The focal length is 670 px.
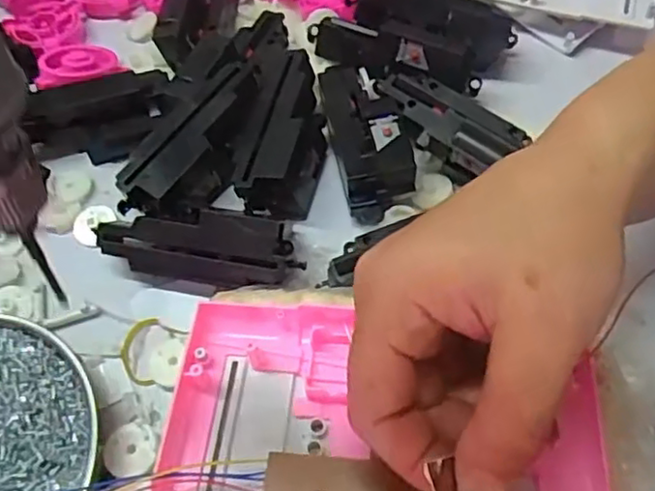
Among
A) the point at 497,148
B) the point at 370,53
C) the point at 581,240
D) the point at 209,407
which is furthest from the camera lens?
the point at 370,53

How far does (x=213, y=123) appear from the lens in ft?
1.15

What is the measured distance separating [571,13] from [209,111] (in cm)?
23.8

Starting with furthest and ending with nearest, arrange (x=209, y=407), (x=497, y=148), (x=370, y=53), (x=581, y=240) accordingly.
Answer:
(x=370, y=53) > (x=497, y=148) > (x=209, y=407) > (x=581, y=240)

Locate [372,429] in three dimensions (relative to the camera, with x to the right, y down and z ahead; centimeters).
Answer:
(1.4, 5.5, 20.5)

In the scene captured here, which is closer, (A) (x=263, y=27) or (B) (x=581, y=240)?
(B) (x=581, y=240)

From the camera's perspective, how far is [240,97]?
0.35m

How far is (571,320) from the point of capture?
191 millimetres

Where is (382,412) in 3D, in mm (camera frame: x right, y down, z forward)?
(17, 50, 205)

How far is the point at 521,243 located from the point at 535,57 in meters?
0.27

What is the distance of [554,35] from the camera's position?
429 mm

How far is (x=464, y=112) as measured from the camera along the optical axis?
352mm

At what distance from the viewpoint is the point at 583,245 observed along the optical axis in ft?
0.64

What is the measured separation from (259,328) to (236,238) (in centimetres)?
5.2

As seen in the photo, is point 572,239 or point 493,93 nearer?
point 572,239

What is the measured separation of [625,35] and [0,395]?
16.15 inches

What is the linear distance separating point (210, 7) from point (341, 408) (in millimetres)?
299

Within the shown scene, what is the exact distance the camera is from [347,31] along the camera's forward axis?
1.288ft

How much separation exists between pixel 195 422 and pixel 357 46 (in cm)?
23.7

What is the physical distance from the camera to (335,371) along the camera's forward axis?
0.927 feet

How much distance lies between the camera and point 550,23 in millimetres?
428

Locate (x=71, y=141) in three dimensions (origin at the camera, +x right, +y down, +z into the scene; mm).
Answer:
(-151, -61, 389)

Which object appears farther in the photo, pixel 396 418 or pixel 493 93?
pixel 493 93
